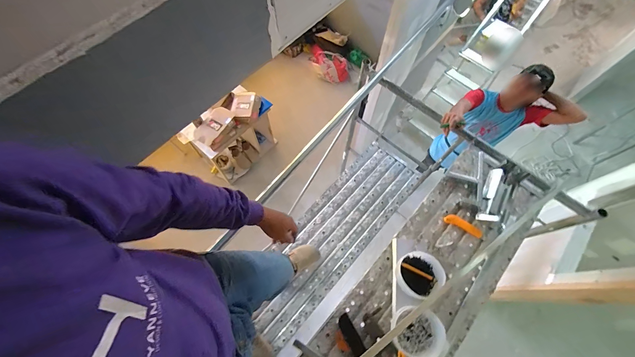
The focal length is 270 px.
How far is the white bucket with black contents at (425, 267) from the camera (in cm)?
94.9
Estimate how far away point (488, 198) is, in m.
1.05
